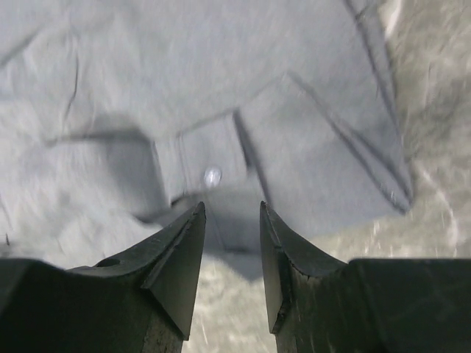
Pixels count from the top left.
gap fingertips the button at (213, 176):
8.5 centimetres.
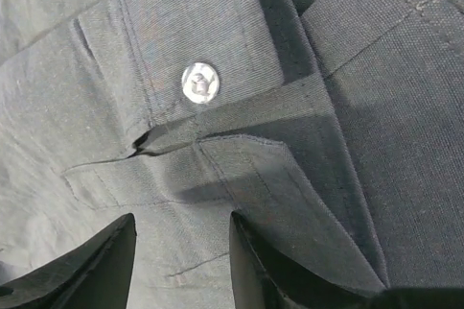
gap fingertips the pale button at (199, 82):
5.8 centimetres.
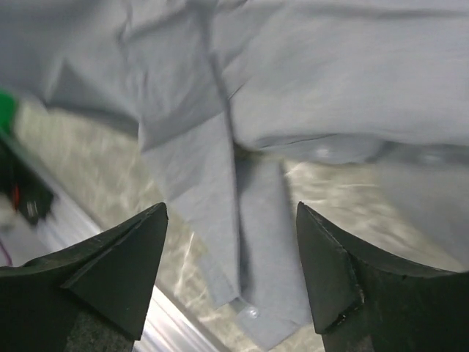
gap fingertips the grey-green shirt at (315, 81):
11.8 centimetres.
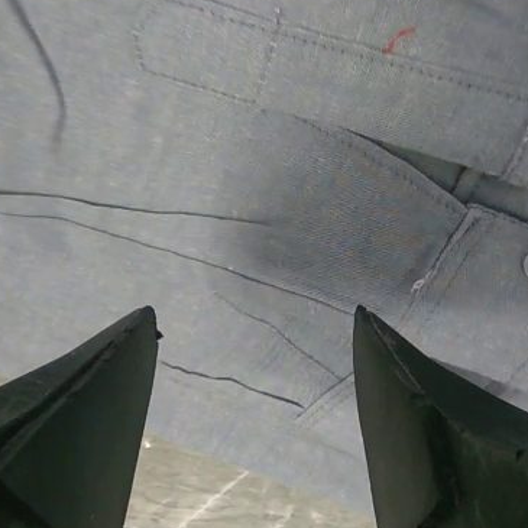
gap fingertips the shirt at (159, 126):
6.6 centimetres.
